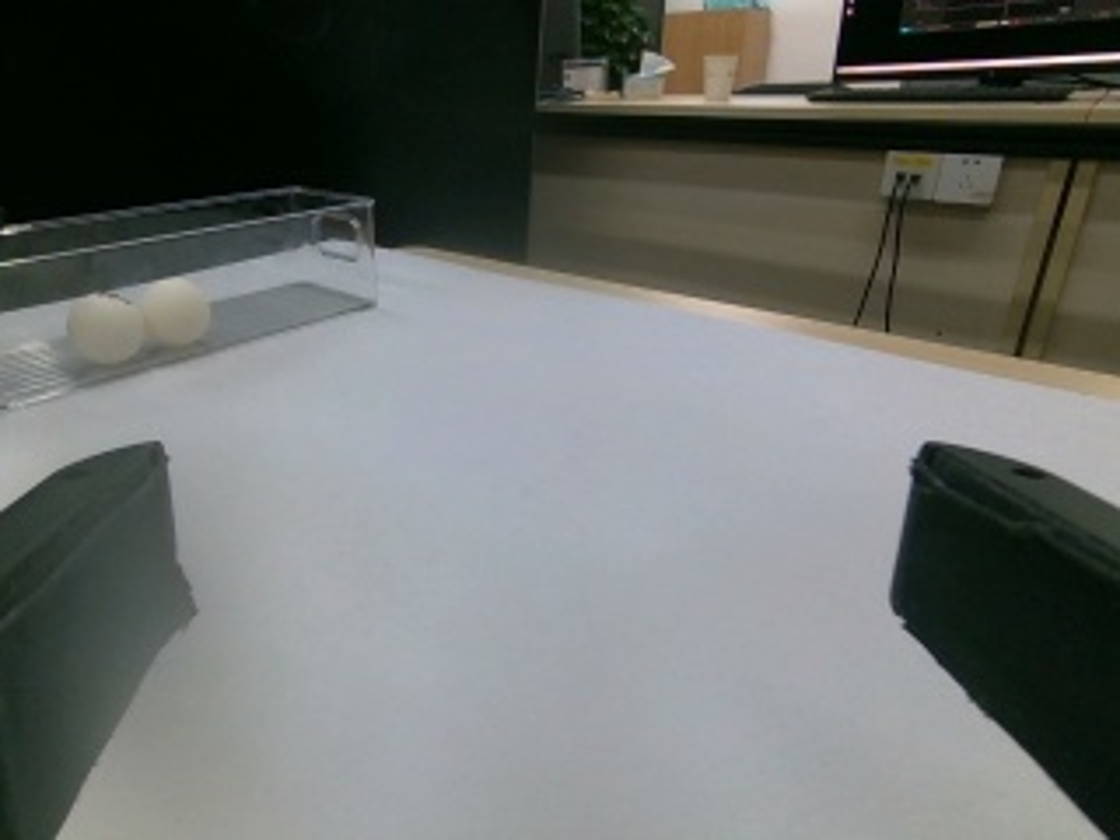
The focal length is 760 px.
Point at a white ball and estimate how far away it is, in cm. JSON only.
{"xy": [173, 302], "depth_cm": 41.9}
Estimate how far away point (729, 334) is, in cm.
45.6
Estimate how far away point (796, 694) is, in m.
0.198
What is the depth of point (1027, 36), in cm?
141.5
